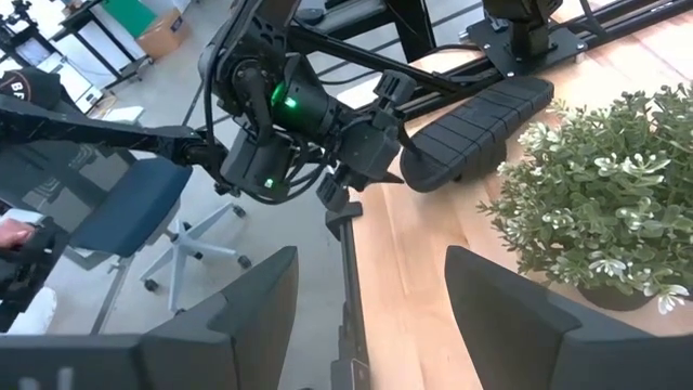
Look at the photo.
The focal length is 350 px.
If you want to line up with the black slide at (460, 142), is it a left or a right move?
right
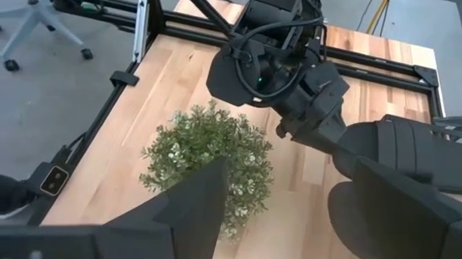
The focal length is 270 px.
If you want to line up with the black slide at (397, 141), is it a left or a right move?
right
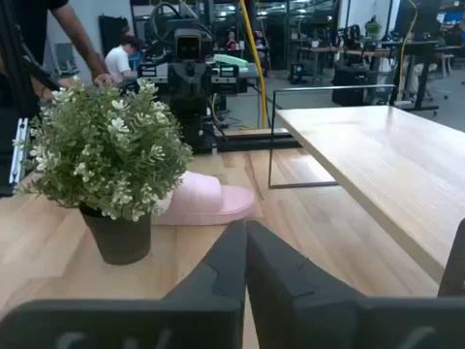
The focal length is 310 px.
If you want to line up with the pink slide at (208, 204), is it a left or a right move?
left
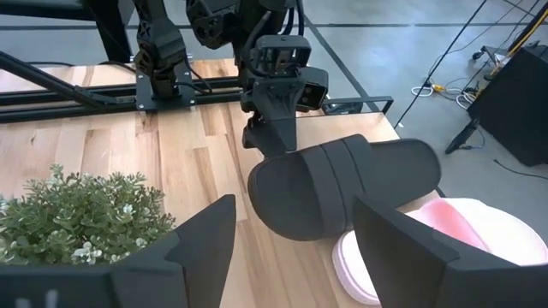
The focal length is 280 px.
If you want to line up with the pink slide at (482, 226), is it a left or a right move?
right
